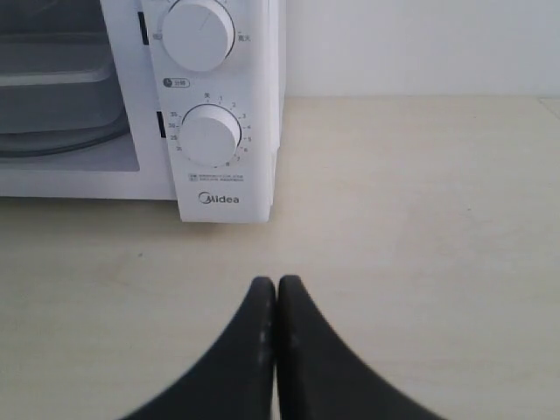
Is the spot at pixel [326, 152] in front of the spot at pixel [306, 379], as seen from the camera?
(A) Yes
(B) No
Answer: (B) No
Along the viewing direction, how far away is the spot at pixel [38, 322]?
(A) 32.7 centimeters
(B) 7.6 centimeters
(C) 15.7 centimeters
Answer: (A) 32.7 centimeters
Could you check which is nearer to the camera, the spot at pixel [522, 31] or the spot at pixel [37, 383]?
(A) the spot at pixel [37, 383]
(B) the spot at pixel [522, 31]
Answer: (A) the spot at pixel [37, 383]
